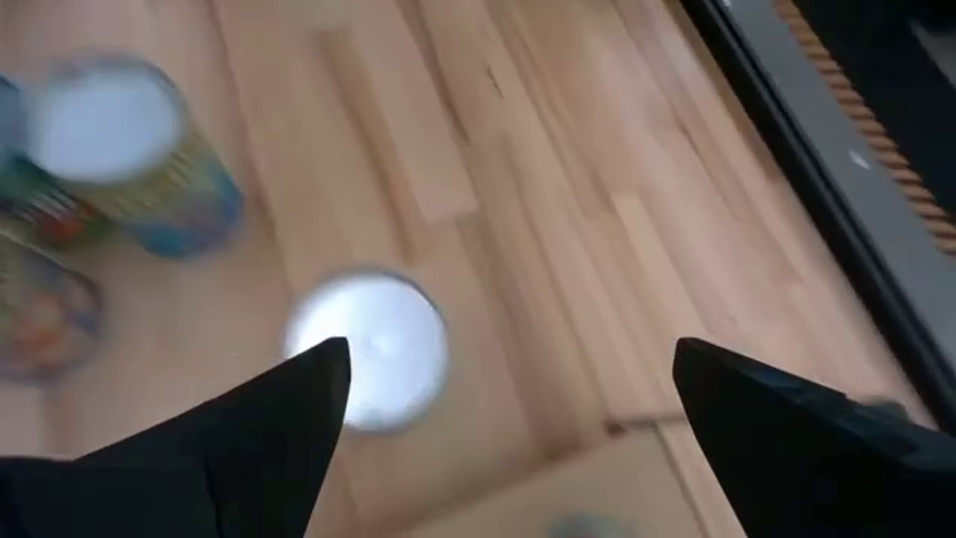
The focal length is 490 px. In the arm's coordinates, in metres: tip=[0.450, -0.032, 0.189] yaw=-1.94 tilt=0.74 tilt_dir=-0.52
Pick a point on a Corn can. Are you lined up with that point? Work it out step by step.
Corn can: at (117, 142)
Going straight down, the gripper lands at: (449, 422)
Gap right in the image ≈ -0.162 m
Gap up in the image ≈ 0.111 m
Image right, in the arm's axes = (cos(yaw), sin(yaw)) = (cos(-1.94), sin(-1.94)) = (-0.361, -0.933)
Image up, in the arm's axes = (-sin(yaw), cos(yaw)) = (0.933, -0.361)
Move = gap right × image right + gap up × image up = -0.162 × (-0.361, -0.933) + 0.111 × (0.933, -0.361) = (0.162, 0.111) m
Goal = tip + move = (0.450, -0.032) + (0.162, 0.111) = (0.612, 0.079) m
Distance to move = √(0.162² + 0.111²) = 0.196 m
Lined up (within 0.02 m)? 0.196 ≥ 0.02, so no
